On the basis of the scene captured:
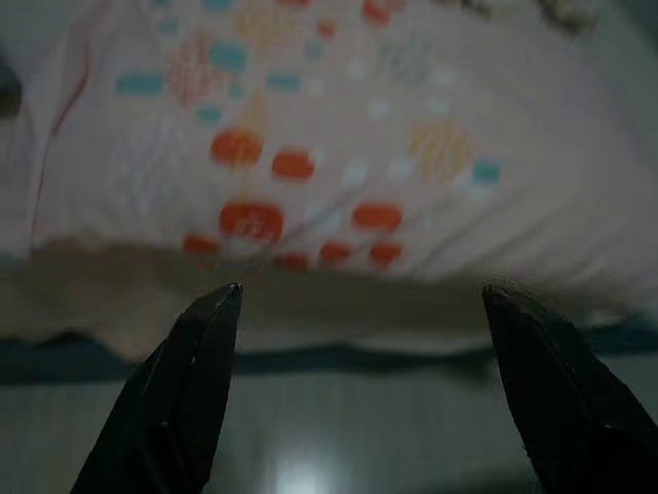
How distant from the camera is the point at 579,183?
370 mm

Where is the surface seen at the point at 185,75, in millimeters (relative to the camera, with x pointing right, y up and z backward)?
(-120, 142, -357)

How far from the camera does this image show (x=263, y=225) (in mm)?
327

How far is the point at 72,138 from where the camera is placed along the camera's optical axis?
340 millimetres

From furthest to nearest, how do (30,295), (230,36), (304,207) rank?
1. (30,295)
2. (230,36)
3. (304,207)

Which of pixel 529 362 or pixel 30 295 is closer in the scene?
pixel 529 362

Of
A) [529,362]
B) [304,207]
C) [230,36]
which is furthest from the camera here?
[230,36]

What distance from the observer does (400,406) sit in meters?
0.832

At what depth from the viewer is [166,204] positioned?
1.060 ft

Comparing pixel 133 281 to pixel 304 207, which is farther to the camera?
pixel 133 281

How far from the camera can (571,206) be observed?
354 mm

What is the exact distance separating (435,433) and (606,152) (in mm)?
610

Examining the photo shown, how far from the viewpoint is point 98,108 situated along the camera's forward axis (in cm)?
34.8

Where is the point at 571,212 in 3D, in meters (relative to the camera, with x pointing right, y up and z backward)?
(0.210, 0.024, -0.352)

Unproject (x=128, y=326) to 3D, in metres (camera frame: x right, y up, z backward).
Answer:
(-0.235, -0.102, -0.494)

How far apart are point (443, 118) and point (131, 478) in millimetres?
369

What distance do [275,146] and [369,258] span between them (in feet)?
0.386

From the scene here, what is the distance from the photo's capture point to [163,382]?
0.239 ft

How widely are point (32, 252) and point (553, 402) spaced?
0.370 m

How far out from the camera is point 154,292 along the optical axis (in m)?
0.422

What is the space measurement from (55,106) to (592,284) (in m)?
0.475

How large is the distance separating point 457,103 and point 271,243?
0.218 metres

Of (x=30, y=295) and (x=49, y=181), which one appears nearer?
(x=49, y=181)
